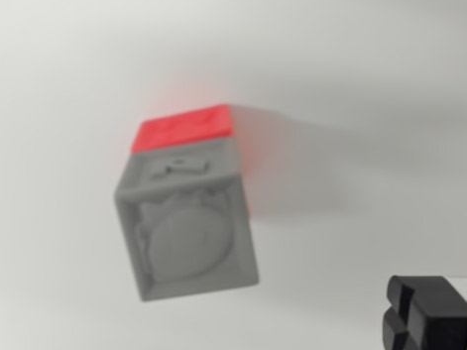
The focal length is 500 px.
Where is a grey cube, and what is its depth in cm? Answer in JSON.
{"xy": [181, 202], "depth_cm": 21.1}
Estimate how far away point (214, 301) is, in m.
0.345
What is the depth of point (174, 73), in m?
0.295
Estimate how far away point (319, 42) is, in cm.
28.8
